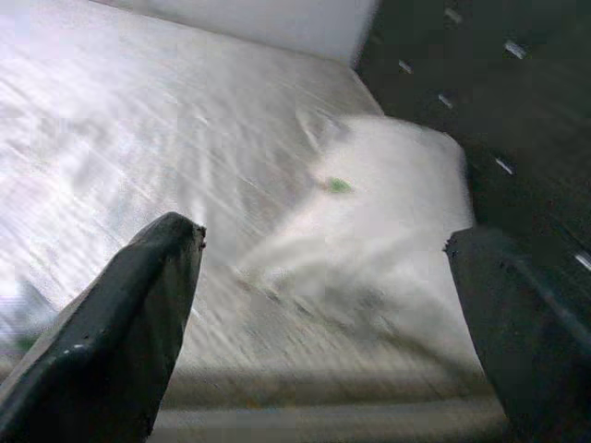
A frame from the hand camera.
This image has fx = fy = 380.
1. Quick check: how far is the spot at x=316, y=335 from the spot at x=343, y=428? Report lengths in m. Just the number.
0.143
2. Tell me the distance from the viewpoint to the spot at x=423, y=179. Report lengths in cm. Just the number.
66.2
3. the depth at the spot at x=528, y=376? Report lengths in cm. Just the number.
7.2
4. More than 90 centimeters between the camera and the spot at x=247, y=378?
No.
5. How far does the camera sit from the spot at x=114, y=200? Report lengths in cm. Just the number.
65.4
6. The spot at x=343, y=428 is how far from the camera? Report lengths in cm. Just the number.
55.7
